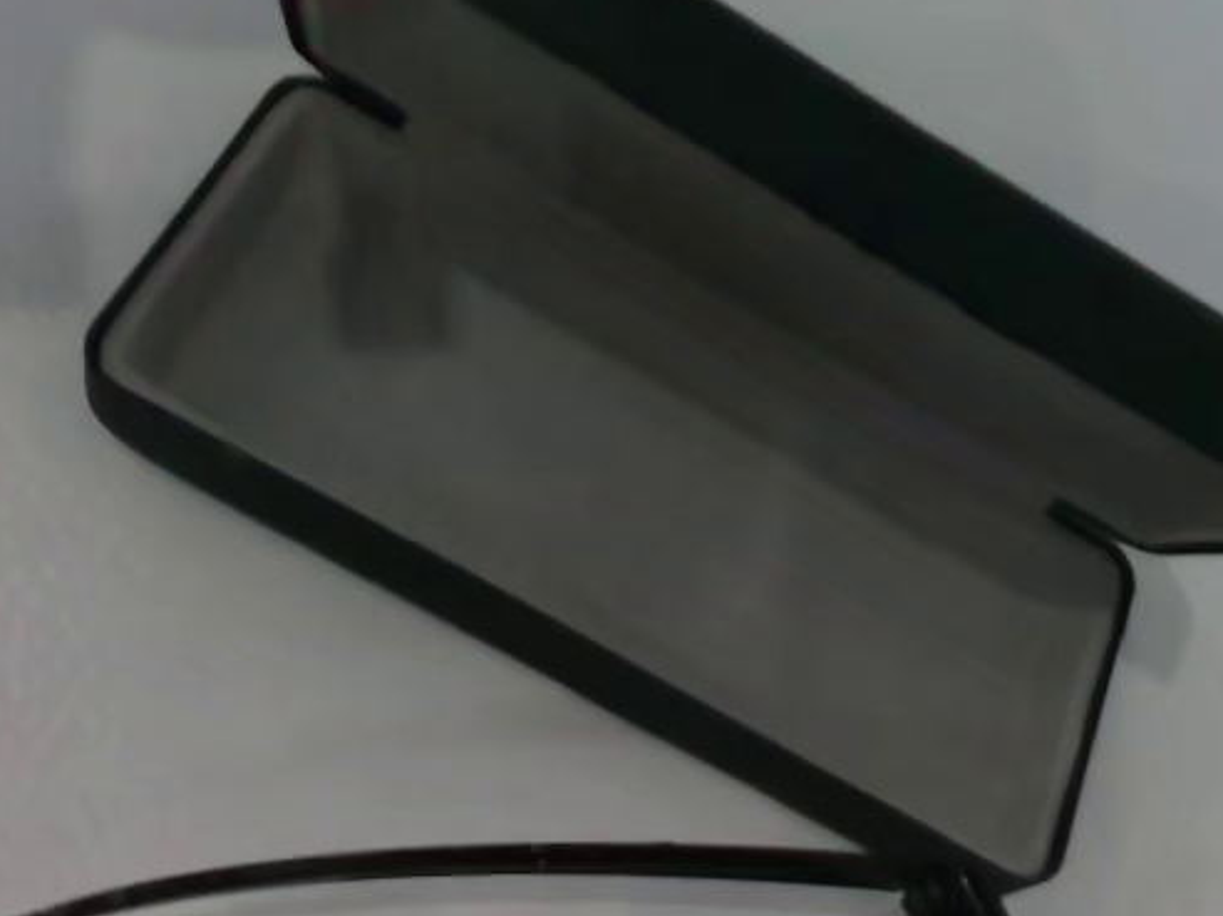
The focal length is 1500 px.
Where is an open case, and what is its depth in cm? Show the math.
Location: (636, 557)
Endpoints: (244, 125), (1127, 611)
Size in pixels = √((1127 - 244)² + (611 - 125)²) = 1008 px
Real size ≈ 18.3 cm
Depth = focal length · real size / size in pixels = 1500 · 18.3 / 1008 = 27.2 cm
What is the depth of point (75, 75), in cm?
25.8
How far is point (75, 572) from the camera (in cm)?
22.7
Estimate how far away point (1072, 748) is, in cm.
27.1
